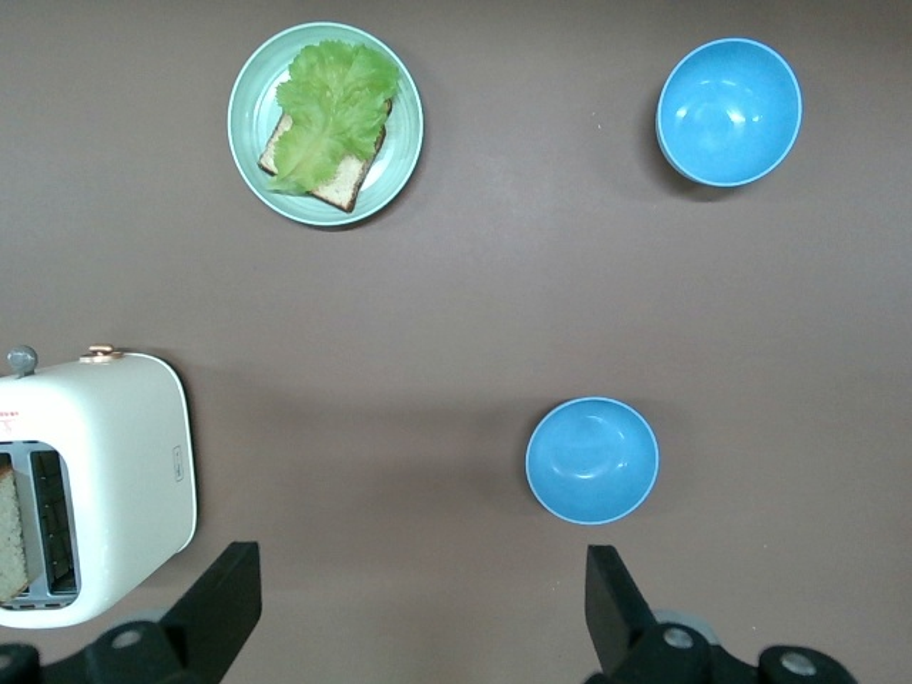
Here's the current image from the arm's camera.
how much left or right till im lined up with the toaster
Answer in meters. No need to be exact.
0.30 m to the left
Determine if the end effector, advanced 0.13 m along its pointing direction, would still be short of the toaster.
yes
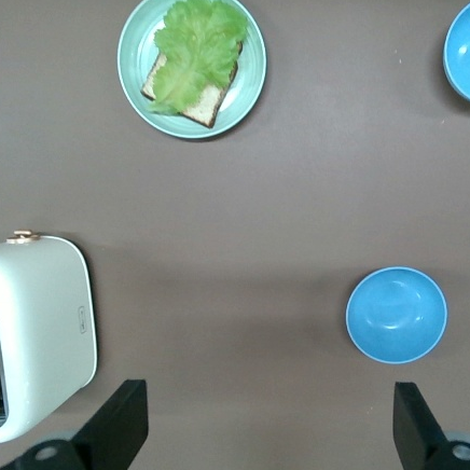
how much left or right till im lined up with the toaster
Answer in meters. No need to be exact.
0.30 m to the left
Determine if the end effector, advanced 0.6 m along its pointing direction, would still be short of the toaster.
no
